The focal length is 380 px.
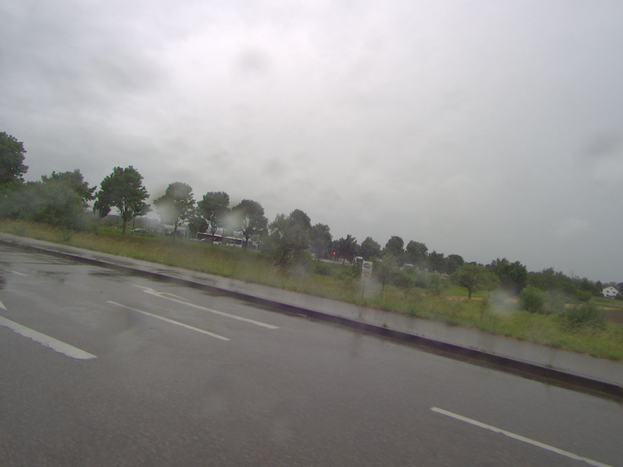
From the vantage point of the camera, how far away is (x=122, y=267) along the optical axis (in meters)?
12.3

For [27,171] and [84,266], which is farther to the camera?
[27,171]

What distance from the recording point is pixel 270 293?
450 inches

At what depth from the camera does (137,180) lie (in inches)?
2323

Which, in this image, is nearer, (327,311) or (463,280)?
(327,311)

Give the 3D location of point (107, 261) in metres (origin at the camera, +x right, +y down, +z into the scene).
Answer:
(-6.83, 0.90, 13.15)

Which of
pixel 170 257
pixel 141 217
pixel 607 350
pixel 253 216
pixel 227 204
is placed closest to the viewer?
pixel 607 350

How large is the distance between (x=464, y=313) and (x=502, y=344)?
3224 mm

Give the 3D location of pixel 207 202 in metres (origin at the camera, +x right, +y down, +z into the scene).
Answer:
(-19.17, -5.37, 71.80)

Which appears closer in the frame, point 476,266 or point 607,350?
point 607,350

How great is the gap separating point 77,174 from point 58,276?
4976 centimetres

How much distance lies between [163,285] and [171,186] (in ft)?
194

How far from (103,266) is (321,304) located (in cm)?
752

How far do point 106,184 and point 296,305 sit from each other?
186ft

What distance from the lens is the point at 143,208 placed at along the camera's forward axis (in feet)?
191

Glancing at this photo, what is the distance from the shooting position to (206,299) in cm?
909

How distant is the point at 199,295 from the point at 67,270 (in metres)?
4.32

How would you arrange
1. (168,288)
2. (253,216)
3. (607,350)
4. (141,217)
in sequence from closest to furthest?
(607,350), (168,288), (141,217), (253,216)

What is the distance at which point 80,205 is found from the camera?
44984 mm

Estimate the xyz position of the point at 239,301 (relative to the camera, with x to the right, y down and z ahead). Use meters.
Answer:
(-1.74, 1.61, 9.37)

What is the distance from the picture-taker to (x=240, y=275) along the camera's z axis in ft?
43.7

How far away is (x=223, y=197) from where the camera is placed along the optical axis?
7318 cm

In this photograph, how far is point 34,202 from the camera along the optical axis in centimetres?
3947
